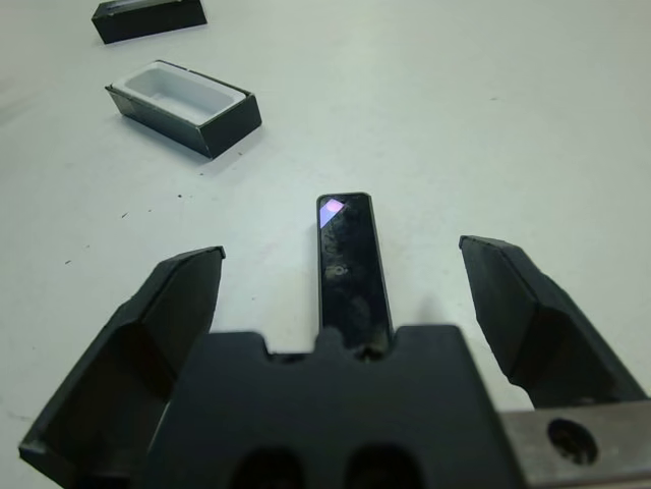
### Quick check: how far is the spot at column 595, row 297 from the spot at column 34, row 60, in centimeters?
They're about 52.6 centimeters apart.

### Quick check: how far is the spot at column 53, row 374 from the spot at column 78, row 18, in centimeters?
They're about 48.3 centimeters apart.

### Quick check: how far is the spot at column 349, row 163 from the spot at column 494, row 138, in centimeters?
They're about 9.6 centimeters apart.

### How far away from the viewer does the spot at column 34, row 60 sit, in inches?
12.0 inches from the camera.

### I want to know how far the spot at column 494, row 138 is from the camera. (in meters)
Looks like 0.194 meters.

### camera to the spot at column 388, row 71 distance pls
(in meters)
0.247 meters, roughly.

